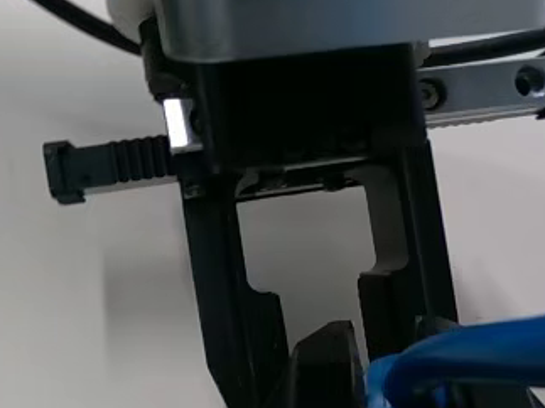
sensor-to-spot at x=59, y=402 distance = 16.6 cm.
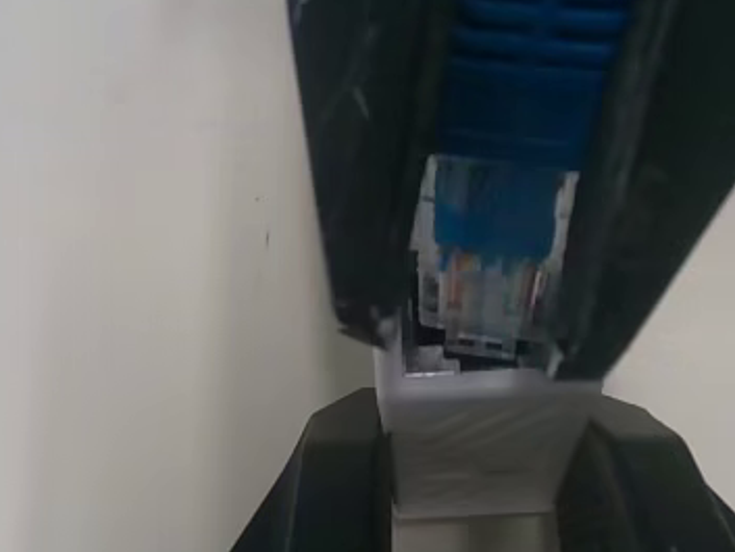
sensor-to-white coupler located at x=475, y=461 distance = 8.4 cm.
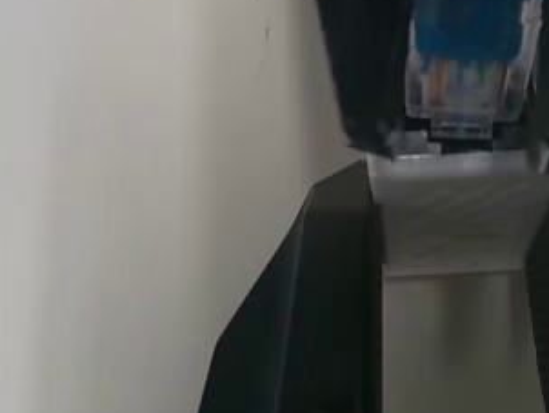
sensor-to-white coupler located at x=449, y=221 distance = 8.2 cm.
